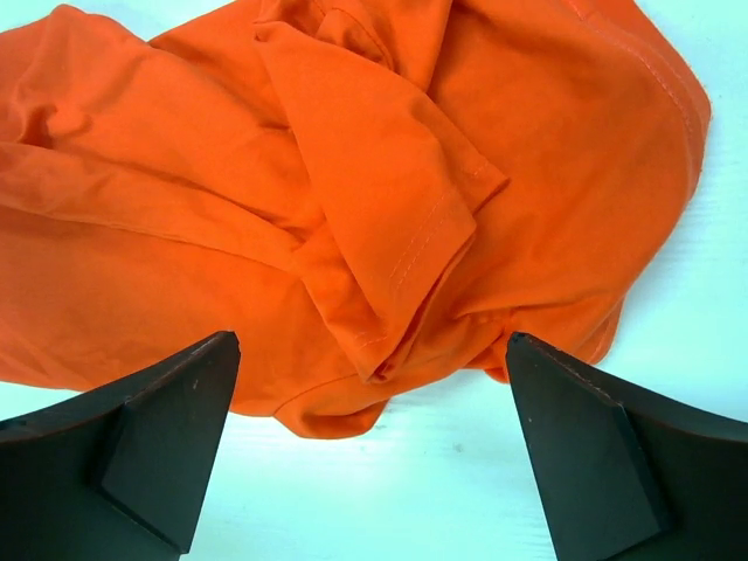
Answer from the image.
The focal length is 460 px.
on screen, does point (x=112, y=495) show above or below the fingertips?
below
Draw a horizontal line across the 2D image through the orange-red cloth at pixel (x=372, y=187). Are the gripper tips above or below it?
below
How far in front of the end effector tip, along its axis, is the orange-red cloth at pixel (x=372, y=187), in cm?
9.0
